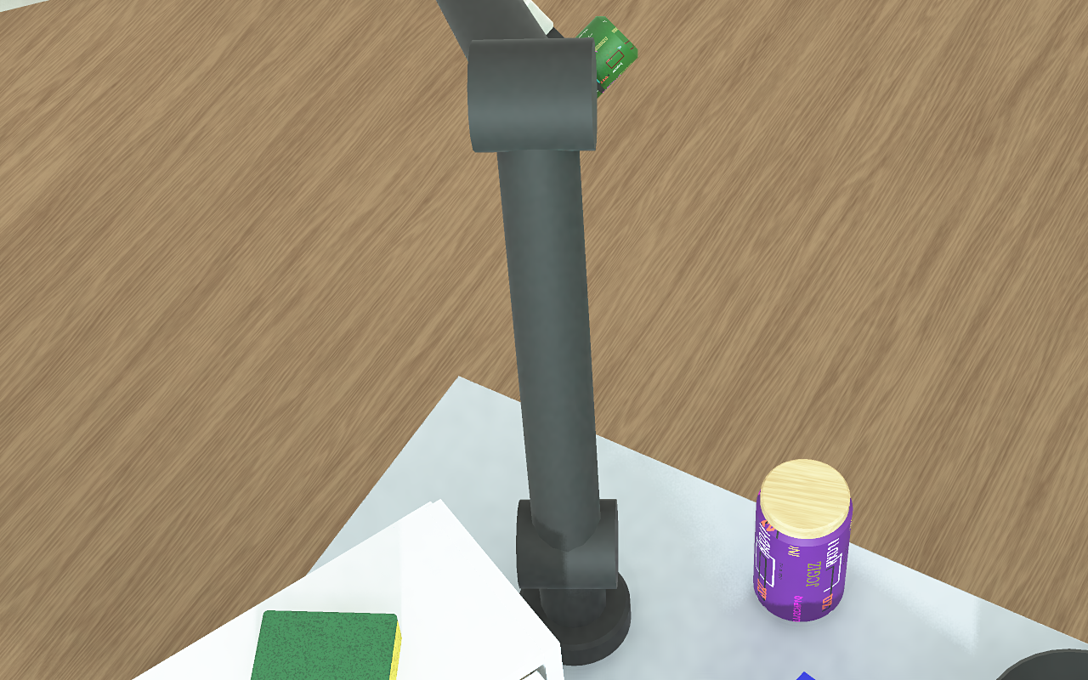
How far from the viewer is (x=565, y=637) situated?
1.698m

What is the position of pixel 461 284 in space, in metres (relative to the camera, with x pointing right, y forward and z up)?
(-0.140, 3.159, 0.095)

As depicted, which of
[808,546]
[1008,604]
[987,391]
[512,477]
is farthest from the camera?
[987,391]

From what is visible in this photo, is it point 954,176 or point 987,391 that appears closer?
point 987,391

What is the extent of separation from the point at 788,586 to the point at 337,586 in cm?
42.2

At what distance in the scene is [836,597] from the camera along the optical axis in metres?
1.721

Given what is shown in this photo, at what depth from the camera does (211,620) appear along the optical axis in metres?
2.760

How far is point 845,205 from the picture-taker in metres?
3.219

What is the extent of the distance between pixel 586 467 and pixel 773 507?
0.189 m

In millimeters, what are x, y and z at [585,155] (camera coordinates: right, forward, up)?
(74, 3340, 333)

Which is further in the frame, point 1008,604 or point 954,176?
point 954,176

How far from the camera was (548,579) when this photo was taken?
162.6cm

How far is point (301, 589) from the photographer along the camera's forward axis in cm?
153.2

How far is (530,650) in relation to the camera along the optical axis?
4.857ft

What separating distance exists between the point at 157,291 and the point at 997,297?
4.658 feet

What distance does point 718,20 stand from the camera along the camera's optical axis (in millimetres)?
3551

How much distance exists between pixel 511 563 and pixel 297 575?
1071mm
